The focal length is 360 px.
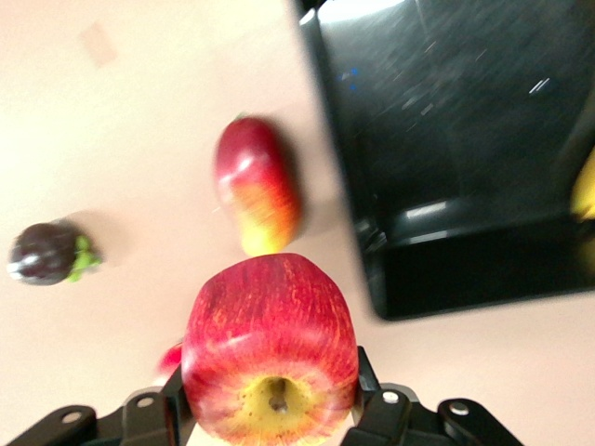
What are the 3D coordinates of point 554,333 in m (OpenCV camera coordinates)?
(0.256, 0.107, 0.359)

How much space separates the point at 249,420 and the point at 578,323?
37.0 centimetres

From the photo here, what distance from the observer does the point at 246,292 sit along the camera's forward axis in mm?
128

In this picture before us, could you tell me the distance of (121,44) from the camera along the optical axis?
30.0 cm

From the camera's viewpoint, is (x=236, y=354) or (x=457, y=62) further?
(x=457, y=62)

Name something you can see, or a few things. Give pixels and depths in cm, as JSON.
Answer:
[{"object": "apple", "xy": [270, 349], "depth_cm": 11.2}, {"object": "mango", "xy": [257, 195], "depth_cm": 28.1}]

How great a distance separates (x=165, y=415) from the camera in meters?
0.11

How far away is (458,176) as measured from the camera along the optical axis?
308mm

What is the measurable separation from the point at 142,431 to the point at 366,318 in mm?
312

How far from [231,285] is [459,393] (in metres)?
0.38

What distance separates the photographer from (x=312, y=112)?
0.30 metres

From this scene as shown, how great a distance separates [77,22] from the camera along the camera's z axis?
298 mm

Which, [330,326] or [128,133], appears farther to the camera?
[128,133]

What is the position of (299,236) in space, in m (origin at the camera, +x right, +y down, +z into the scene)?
(-0.001, 0.009, 0.351)

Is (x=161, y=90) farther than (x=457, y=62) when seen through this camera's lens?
Yes

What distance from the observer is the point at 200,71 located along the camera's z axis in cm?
30.1

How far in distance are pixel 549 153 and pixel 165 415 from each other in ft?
1.08

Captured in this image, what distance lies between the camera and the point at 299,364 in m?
0.12
